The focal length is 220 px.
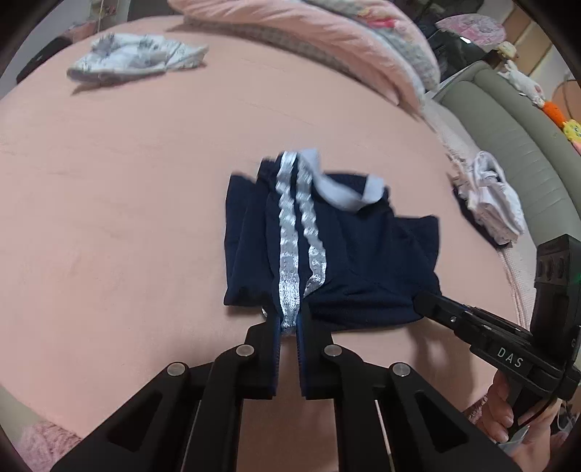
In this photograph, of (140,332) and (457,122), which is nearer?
(140,332)

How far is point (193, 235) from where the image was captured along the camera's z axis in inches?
7.10

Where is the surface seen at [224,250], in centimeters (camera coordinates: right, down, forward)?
(-5.4, 0.4, 18.5)

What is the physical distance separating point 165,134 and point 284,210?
0.189 metres

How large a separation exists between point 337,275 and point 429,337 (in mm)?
157

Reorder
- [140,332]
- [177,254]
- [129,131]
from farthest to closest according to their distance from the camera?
[129,131], [177,254], [140,332]

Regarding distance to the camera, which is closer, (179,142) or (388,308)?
(388,308)

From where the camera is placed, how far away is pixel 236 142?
251mm

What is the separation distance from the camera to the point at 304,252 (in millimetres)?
153

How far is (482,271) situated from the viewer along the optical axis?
13.17 inches

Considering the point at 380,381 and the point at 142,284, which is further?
the point at 142,284

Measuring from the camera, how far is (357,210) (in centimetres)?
19.5

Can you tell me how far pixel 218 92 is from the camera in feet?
0.979

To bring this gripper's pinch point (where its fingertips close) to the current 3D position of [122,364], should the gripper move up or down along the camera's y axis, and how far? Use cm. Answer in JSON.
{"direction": "down", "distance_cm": 5.1}

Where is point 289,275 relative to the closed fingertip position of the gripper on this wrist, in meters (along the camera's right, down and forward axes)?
(0.001, -0.016, 0.014)

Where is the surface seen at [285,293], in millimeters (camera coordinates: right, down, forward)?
(-2, 30, 138)

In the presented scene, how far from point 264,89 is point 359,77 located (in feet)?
1.553

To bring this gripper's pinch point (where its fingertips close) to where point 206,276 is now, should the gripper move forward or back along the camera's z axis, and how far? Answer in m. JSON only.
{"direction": "forward", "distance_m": 0.039}

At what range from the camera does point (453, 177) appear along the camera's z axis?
483mm

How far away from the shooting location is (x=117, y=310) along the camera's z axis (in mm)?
129

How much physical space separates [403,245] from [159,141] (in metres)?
0.293

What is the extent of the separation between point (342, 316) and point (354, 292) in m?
0.021

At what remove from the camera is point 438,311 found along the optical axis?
0.143 meters

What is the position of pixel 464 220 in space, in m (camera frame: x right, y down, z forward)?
(0.391, -0.056, 0.390)

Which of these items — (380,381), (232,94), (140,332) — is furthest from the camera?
(232,94)

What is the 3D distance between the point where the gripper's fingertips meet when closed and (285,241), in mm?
45

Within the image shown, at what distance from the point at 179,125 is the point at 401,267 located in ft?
1.000
